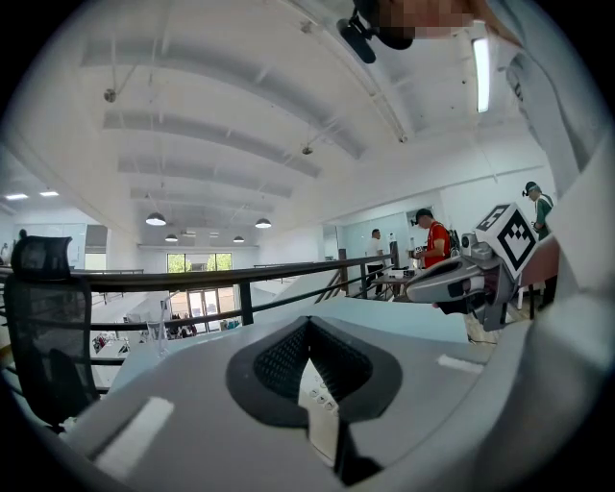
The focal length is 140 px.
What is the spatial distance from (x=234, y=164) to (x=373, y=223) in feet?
15.533

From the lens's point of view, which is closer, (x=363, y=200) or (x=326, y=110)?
(x=326, y=110)

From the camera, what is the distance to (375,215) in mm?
4628

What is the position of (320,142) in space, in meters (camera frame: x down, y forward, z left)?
(-2.274, 2.833, -0.308)

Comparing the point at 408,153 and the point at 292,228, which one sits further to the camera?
the point at 292,228

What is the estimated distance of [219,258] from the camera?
5549 mm

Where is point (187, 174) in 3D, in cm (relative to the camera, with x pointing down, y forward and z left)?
(-194.7, 311.4, 325.7)

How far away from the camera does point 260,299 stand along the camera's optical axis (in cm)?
629.6

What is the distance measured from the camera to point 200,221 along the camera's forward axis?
4.976m

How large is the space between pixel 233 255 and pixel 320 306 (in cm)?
578.3

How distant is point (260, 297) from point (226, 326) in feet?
6.455

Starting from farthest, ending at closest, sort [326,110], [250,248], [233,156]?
1. [250,248]
2. [233,156]
3. [326,110]

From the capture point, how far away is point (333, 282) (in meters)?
3.404

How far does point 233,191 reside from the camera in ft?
14.342

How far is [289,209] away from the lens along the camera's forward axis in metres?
5.200

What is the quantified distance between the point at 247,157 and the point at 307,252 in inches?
128.87

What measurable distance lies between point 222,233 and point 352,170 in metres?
5.356

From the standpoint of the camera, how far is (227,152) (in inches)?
114.77

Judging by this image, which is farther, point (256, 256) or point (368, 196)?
point (256, 256)

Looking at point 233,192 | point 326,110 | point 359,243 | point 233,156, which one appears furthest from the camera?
point 359,243

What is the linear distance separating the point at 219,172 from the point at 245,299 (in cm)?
434.0

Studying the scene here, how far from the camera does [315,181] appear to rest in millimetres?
4362

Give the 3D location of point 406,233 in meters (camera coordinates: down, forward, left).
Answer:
(-0.355, 4.089, -3.183)
